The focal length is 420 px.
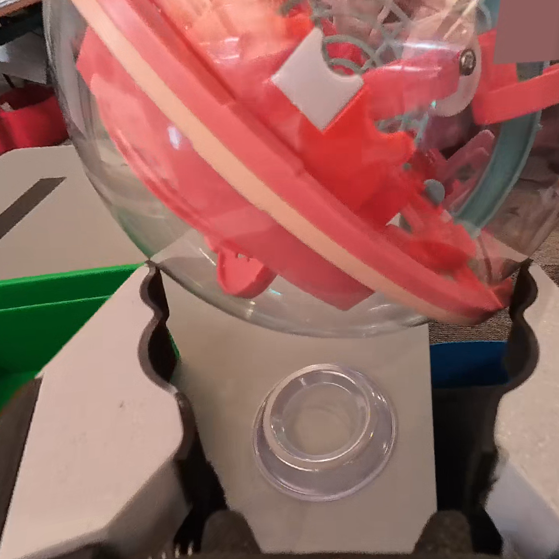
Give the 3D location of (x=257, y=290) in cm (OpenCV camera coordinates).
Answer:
(-0.4, 0.3, 9.9)

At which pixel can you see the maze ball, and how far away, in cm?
[316,77], 7.4 cm

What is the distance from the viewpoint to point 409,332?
366 mm

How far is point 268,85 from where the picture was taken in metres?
0.075

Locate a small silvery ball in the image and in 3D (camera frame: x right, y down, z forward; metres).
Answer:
[467, 59], at (0.036, -0.042, 0.077)

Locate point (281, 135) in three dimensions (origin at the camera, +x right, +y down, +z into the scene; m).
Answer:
(0.001, -0.025, 0.076)

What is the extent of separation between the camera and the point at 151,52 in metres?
0.073

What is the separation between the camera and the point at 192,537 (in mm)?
281

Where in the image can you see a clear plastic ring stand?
[323, 432]

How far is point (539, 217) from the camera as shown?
9.8 cm

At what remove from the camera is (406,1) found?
0.250 feet

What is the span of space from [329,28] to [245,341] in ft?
1.129

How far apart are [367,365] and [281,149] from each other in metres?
0.302

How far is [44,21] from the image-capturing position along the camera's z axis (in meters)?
0.105

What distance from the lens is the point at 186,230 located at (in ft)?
0.320

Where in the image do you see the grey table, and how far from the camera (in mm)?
[1, 229], 657 mm
